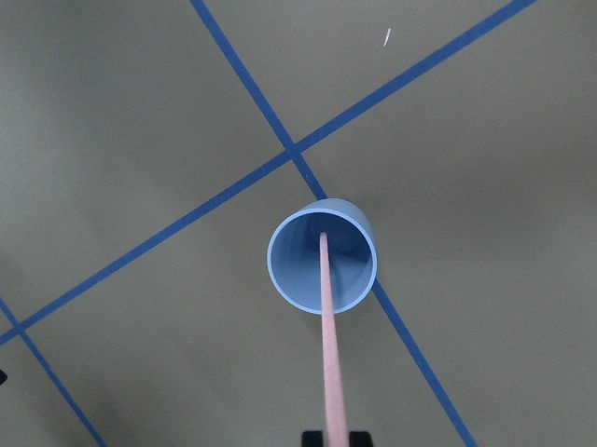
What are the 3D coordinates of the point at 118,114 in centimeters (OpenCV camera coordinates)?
(-17.8, -10.6, 42.2)

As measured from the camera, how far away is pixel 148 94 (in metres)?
0.411

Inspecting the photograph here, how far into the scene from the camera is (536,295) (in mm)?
382

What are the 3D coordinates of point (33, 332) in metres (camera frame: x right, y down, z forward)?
(-0.317, 0.132, 0.511)

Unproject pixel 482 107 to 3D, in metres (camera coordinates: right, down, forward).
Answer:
(0.151, -0.095, 0.355)

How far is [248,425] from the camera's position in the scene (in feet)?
1.571

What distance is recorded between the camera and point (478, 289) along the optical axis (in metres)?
0.392

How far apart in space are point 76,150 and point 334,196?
268 millimetres

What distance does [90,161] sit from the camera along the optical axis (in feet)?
1.445

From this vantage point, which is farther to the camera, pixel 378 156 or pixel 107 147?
pixel 107 147

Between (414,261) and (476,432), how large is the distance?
0.616 feet

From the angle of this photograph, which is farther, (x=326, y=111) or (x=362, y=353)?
(x=362, y=353)

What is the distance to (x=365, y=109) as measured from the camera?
37.4 centimetres

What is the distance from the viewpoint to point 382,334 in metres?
0.421

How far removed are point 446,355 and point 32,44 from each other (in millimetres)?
505

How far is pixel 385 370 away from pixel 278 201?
7.81 inches

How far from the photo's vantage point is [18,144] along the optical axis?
0.453 m

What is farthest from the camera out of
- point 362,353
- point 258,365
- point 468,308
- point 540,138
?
point 258,365

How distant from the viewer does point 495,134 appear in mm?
358

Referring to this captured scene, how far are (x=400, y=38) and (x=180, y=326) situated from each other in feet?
1.170

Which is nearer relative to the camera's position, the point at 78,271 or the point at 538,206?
the point at 538,206

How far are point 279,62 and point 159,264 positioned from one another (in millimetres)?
237

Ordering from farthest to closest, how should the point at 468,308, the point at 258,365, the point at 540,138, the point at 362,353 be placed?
the point at 258,365 → the point at 362,353 → the point at 468,308 → the point at 540,138
